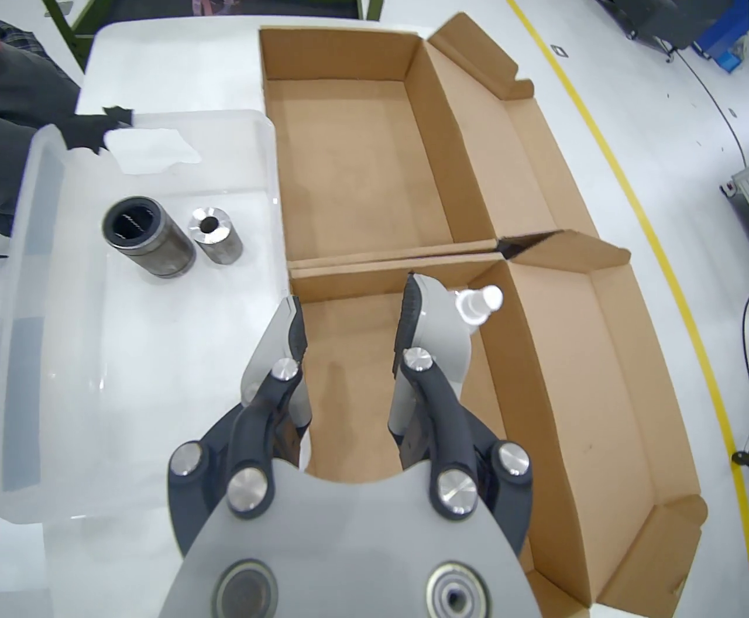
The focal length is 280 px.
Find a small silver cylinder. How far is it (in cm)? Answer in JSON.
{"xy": [212, 228], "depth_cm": 26.8}
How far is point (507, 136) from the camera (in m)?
0.420
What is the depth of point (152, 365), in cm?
26.3
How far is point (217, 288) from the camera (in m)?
0.293
